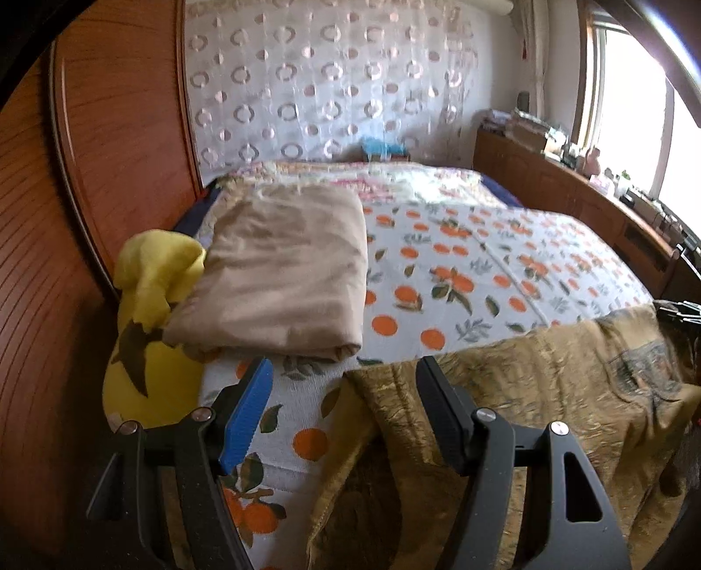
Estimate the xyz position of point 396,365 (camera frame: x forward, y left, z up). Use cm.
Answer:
(15.5, -3.1, -4.2)

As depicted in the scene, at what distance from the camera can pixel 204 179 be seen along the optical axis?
1.72 m

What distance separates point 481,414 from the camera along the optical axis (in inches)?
2.73

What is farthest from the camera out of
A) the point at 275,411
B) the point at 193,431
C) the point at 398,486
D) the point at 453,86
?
the point at 453,86

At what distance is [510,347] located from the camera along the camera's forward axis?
15.7 cm

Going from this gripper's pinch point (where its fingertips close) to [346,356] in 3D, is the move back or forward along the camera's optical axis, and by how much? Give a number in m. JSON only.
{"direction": "forward", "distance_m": 0.040}

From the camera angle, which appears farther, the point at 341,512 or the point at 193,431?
the point at 341,512

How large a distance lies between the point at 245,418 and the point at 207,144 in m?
2.07

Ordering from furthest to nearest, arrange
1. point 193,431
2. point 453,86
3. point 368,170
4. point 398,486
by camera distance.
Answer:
point 453,86 > point 368,170 > point 398,486 > point 193,431

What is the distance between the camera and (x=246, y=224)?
0.26 meters

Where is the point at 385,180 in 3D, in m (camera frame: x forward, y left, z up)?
(1.133, -0.190, 0.513)

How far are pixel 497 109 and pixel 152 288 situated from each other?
2516mm

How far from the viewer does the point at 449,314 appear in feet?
0.68

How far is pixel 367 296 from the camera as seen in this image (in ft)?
0.71

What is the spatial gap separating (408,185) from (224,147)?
1.35 meters

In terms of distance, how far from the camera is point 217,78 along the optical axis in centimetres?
123.7

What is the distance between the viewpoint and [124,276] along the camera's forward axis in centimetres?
32.8

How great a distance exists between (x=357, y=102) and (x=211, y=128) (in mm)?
1036

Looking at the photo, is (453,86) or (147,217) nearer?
(147,217)

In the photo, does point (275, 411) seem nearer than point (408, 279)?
Yes

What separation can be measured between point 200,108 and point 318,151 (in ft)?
3.07

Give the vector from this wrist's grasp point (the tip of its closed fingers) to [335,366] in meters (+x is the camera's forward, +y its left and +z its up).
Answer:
(0.041, 0.005, -0.011)

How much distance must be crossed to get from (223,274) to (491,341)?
0.22 m

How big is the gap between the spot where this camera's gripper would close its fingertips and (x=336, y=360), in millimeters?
41

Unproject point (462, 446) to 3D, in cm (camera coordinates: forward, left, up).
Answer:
(6.3, -3.3, -4.2)

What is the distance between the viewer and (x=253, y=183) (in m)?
1.02

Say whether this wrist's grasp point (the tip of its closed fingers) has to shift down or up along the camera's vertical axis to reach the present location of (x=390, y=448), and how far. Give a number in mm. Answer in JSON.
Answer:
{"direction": "down", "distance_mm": 40}
